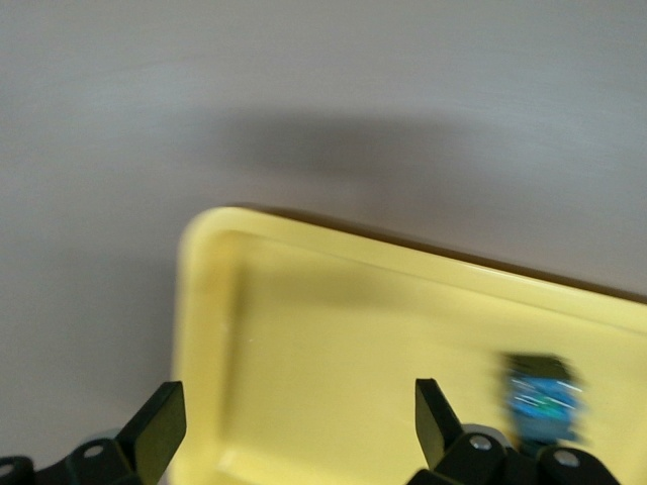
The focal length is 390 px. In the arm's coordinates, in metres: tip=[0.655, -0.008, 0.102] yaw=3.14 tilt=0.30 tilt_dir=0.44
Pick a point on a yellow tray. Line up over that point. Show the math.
Yellow tray: pixel (310, 325)
Where the gripper would land: (350, 296)
Error right in the picture ≈ -0.029 m
Error up in the picture ≈ -0.025 m
Picture right, in the arm's axes = (cos(yaw), sin(yaw)) = (cos(3.14), sin(3.14)) = (-1.000, 0.002)
Picture up, in the arm's axes = (-sin(yaw), cos(yaw)) = (-0.002, -1.000)
Move = error right * picture right + error up * picture up = -0.029 * (-1.000, 0.002) + (-0.025) * (-0.002, -1.000) = (0.029, 0.025) m
Target = tip + move = (0.655, -0.008) + (0.029, 0.025) = (0.684, 0.017) m
Length of the move = sqrt(0.029^2 + 0.025^2) = 0.038 m
Lined up before the move (within 0.02 m)? 0.038 >= 0.02, so no
